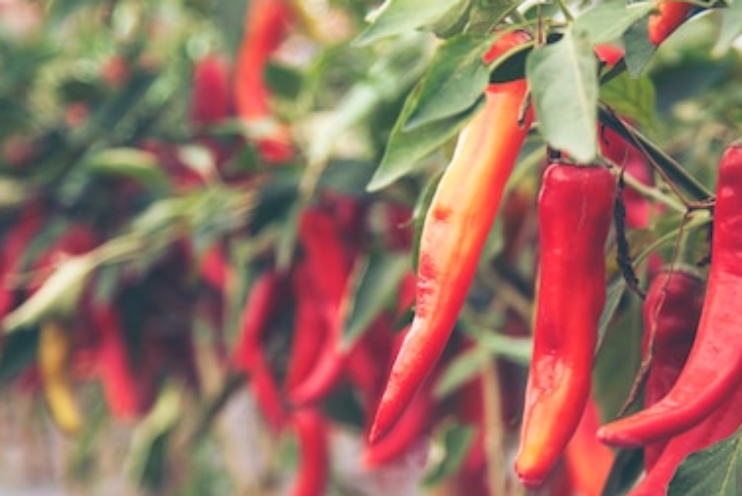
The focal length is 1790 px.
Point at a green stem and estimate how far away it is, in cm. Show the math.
Location: (658, 157)
Opposite edges: (598, 105), (709, 198)
Apparent size = sqrt((709 - 598)^2 + (198 - 105)^2) = 145 px
Real size ≈ 4.7 cm
Distance from the camera = focal length * real size / apparent size = 1790 * 4.7 / 145 = 58.0 cm
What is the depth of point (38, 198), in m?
1.289
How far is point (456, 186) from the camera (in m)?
0.547
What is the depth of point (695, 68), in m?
0.837
